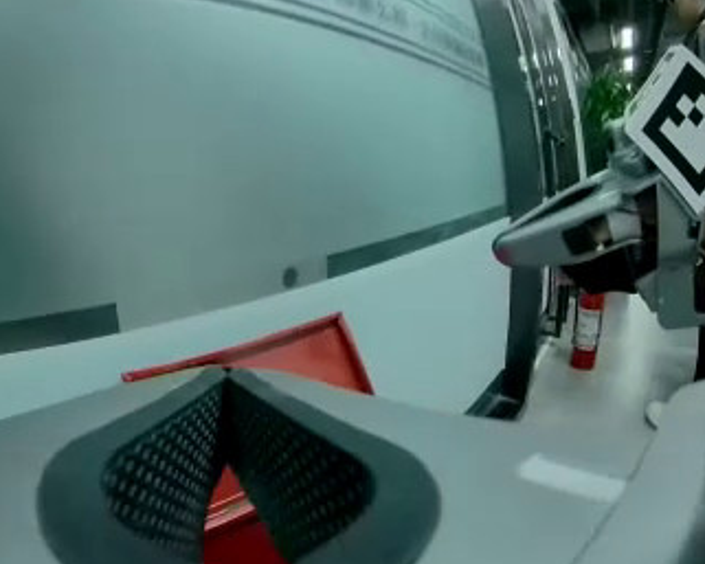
what is distance between the spot at pixel [304, 181] and the spot at pixel [280, 95]
[cm] Answer: 15.6cm
please estimate depth for the spot at pixel [233, 29]
[cm] Answer: 40.6cm
i need the depth for the spot at pixel [372, 231]
[cm] Answer: 71.5cm
The spot at pixel [12, 137] — depth (cm)? Answer: 21.9cm
